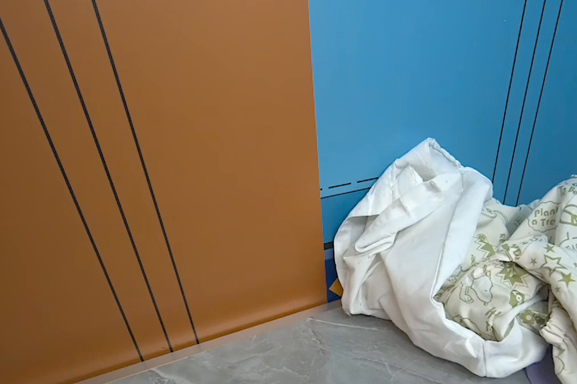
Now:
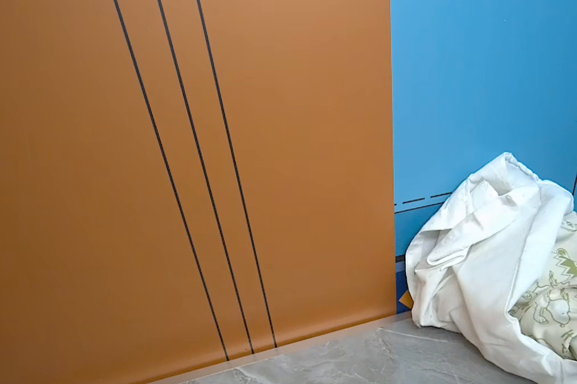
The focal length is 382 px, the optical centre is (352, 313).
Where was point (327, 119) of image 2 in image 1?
[241, 94]
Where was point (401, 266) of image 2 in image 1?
[329, 253]
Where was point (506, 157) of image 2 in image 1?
[430, 142]
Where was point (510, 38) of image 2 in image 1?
[430, 21]
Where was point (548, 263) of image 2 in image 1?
[470, 247]
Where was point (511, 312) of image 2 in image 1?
[437, 295]
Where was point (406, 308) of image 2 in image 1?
[336, 297]
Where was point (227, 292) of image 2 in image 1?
[136, 286]
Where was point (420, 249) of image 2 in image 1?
[349, 235]
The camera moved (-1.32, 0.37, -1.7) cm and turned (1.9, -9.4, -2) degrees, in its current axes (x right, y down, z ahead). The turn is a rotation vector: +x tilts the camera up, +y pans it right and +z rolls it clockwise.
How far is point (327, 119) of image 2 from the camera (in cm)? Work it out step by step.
Same point in image 1: (241, 94)
Lens distortion: small, but non-square pixels can throw off triangulation
Estimated depth ≈ 45.8 cm
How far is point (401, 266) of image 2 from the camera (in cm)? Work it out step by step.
Same point in image 1: (329, 253)
Lens distortion: small
With the camera's turn undone = (329, 253) rotated by (-1.9, 9.4, 2) degrees = (394, 266)
Disparity in x = 394 - 401 = -7 px, too small to triangulate
Estimated depth ≈ 59.1 cm
